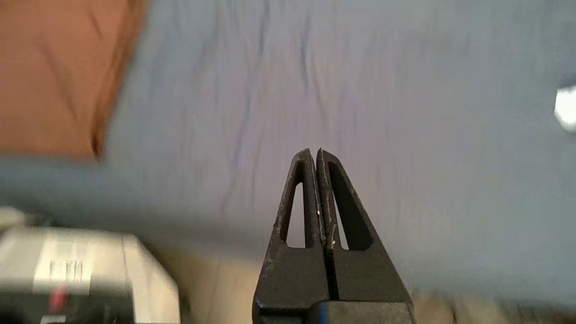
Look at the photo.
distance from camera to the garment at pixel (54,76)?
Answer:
342mm
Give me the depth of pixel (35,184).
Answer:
312mm
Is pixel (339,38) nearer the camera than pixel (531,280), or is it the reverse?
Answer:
pixel (531,280)
